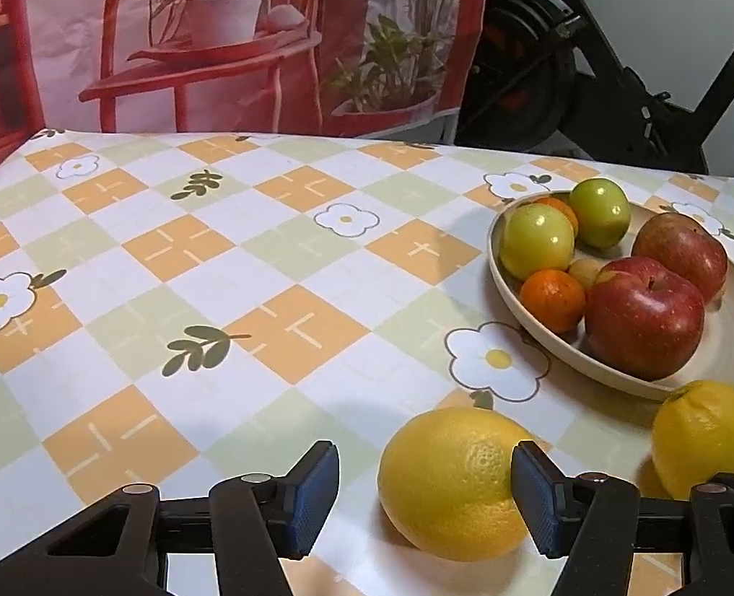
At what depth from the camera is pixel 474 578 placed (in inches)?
7.22

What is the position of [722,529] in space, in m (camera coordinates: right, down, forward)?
(0.059, 0.039, 0.070)

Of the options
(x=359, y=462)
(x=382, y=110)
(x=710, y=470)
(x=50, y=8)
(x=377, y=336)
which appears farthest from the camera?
(x=382, y=110)

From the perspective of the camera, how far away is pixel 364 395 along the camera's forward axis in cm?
25.2

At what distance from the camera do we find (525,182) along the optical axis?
440 mm

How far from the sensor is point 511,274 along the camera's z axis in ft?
1.020

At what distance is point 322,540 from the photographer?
193 mm

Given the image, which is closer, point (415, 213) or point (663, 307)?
point (663, 307)

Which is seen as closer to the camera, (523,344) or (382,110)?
(523,344)

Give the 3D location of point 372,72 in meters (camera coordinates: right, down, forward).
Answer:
(0.003, -0.471, 1.063)

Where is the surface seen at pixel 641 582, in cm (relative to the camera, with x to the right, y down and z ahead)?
(11.1, 11.7, 17.9)

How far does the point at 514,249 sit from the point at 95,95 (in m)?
0.660

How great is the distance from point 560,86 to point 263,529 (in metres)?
1.372

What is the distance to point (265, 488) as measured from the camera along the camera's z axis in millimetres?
109

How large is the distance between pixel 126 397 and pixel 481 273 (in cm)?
21.8

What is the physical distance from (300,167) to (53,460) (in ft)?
0.957

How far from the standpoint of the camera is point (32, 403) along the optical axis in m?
0.226

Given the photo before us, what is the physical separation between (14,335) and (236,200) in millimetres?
182

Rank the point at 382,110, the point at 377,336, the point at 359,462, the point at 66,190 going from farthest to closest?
the point at 382,110
the point at 66,190
the point at 377,336
the point at 359,462

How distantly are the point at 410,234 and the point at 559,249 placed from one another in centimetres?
10.4

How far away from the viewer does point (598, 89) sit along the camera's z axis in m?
1.173

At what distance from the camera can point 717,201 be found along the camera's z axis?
0.471 meters

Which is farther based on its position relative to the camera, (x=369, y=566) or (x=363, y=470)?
(x=363, y=470)
